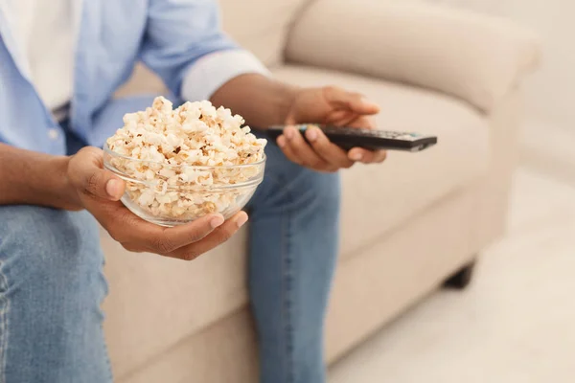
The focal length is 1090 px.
The straight-line distance between point column 15, row 73 and the bowl of popcorn at column 184, row 162 is 0.4 m.
The distance from the glass bowl at column 182, row 188 to the black remote control at column 366, row 137 is 0.3 m.
Seen from the camera, the bowl of popcorn at column 184, row 162 lies at a depth of 1.0 m.
In camera coordinates, the glass bowl at column 182, row 188 has a depth of 1.0 m.
